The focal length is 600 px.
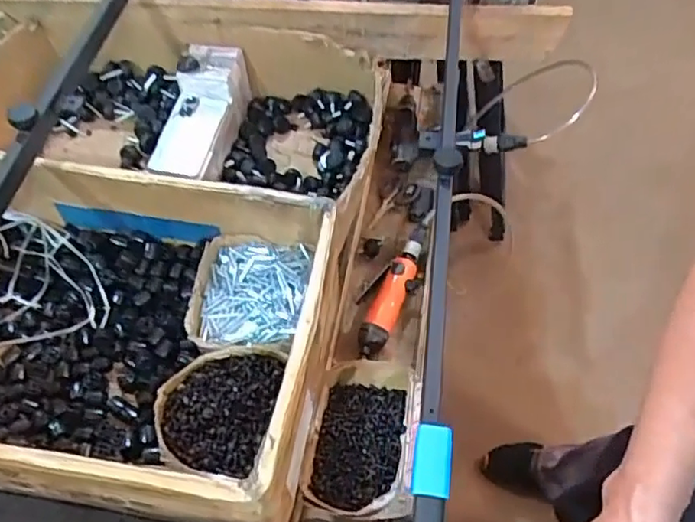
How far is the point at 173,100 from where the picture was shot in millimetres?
1029

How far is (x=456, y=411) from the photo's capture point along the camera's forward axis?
1497 mm

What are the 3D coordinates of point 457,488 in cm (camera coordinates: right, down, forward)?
(24.2, 49.9, 130.8)

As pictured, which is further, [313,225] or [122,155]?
[122,155]

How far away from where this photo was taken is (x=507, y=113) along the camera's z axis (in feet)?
4.212

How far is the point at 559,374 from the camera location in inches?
62.10

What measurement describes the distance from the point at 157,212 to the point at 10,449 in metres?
0.337

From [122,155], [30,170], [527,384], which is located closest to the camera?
[30,170]

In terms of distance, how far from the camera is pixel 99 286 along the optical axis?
31.18 inches

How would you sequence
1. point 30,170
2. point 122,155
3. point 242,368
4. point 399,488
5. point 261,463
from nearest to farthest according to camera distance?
1. point 261,463
2. point 399,488
3. point 242,368
4. point 30,170
5. point 122,155

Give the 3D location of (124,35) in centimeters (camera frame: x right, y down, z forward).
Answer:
(-36.5, -36.9, 99.6)

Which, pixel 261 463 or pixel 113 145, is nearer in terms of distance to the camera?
pixel 261 463

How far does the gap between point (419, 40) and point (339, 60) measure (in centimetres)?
14.7

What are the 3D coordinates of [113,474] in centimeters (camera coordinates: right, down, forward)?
(-20.1, 18.3, 52.4)

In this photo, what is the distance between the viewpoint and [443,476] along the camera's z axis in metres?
0.445

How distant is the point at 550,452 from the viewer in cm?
131.0

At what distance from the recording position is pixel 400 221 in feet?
3.161

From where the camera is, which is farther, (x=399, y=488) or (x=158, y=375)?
(x=158, y=375)

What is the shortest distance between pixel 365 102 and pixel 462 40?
0.609 feet

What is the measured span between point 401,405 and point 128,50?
748mm

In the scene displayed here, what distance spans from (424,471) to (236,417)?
0.285 metres

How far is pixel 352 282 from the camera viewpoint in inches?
36.21

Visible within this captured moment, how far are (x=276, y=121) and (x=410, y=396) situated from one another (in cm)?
53.9
